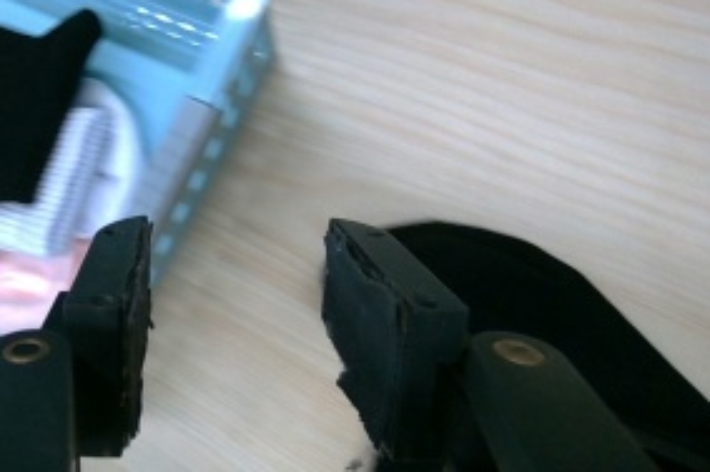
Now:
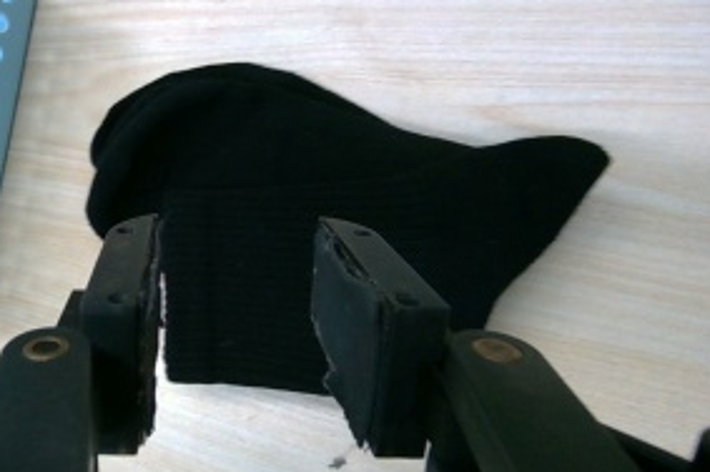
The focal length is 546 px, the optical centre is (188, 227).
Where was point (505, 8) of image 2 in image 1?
out of view
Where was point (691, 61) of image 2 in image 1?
out of view
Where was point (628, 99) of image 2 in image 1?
out of view
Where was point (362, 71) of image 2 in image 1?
[654, 300]
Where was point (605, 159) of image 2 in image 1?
out of view
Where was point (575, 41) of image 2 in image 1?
out of view
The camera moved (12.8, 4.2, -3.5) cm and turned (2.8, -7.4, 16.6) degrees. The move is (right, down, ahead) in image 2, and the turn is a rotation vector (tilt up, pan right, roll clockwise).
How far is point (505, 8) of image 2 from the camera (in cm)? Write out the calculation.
Match in image 1: out of view, so can't triangulate
Depth ≈ 18.7 cm
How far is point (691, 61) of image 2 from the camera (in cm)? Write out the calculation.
Match in image 1: out of view, so can't triangulate
Depth ≈ 16.4 cm
